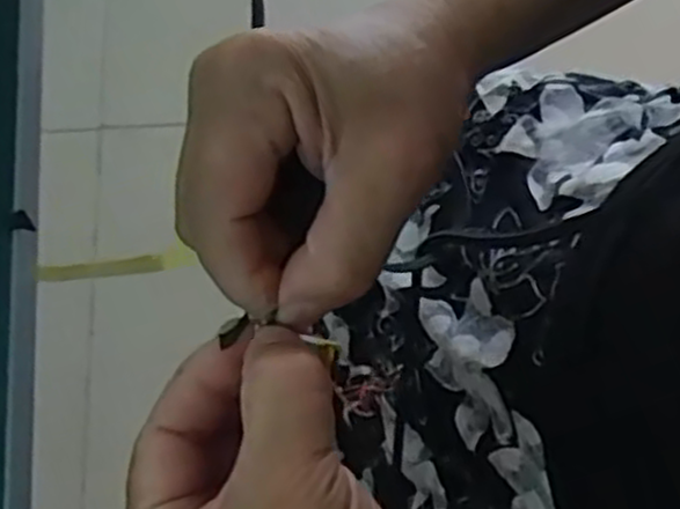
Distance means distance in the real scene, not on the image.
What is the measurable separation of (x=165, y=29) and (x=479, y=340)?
83.1cm

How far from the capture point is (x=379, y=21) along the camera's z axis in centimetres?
24.1

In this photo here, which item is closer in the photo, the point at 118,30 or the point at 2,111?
the point at 2,111

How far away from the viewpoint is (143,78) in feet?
3.73

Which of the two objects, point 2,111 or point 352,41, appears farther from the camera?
point 2,111

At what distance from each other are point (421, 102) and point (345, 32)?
29mm

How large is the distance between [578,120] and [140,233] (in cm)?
79.0

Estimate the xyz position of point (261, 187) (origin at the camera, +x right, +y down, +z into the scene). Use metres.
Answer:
(-0.020, -0.017, 0.219)

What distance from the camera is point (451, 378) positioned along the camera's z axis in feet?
1.57

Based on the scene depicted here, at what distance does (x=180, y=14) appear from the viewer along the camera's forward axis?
1.14 meters

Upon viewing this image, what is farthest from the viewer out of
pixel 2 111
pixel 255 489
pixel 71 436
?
pixel 71 436

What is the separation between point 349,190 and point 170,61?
0.98 m

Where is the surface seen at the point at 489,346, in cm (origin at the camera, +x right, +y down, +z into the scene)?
(7.4, 4.6, 43.1)

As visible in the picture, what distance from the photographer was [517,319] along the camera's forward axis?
0.41 metres

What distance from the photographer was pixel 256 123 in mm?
215

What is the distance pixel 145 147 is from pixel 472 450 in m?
0.82

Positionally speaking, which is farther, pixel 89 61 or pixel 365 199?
pixel 89 61

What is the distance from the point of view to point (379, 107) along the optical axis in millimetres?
221

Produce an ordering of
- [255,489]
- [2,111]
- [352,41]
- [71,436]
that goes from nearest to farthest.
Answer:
[255,489]
[352,41]
[2,111]
[71,436]

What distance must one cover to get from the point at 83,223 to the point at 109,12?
0.27m

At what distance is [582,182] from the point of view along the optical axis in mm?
430

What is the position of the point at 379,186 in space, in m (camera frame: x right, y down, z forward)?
(0.010, -0.017, 0.221)

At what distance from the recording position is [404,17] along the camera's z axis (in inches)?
9.61
